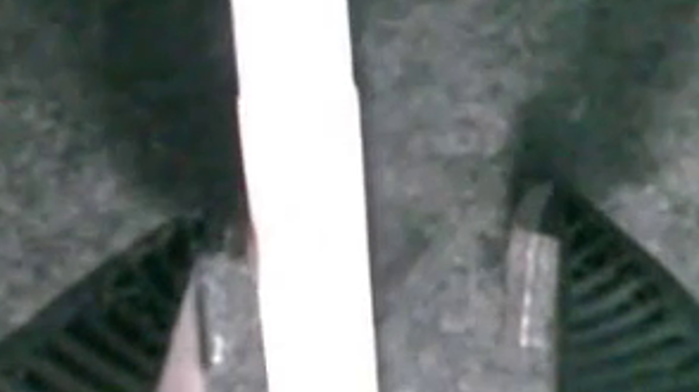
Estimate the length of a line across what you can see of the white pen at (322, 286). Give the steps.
Physical size ≈ 1.4 cm
Edges: (258, 291), (370, 283)
Size in the image = √((370 - 258)² + (291 - 283)²) = 112 px
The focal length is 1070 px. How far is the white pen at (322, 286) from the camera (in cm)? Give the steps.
Depth = focal length · physical size / size in the image = 1070 · 1.4 / 112 = 13.4 cm
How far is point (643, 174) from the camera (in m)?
0.133
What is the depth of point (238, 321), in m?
0.131
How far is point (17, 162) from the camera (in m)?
0.126
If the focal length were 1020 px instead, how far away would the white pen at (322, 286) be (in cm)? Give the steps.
Depth = focal length · physical size / size in the image = 1020 · 1.4 / 112 = 12.8 cm
